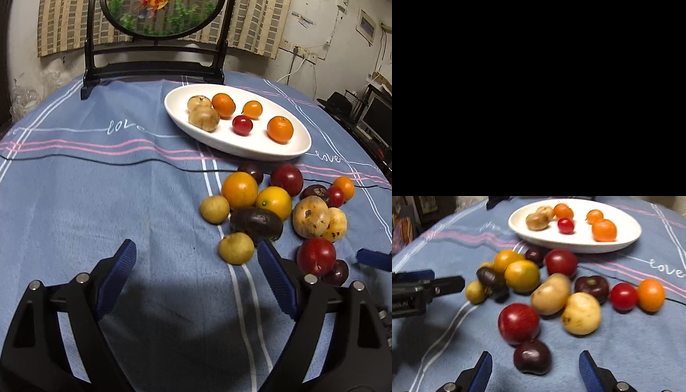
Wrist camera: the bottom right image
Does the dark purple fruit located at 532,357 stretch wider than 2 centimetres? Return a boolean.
true

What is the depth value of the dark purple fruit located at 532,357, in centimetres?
It's 12.6 centimetres away.

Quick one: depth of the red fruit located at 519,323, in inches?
Its depth is about 5.4 inches.

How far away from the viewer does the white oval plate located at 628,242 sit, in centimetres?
It's roughly 20.0 centimetres from the lens.

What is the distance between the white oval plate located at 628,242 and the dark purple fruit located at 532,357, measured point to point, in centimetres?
I'd say 20.7 centimetres.

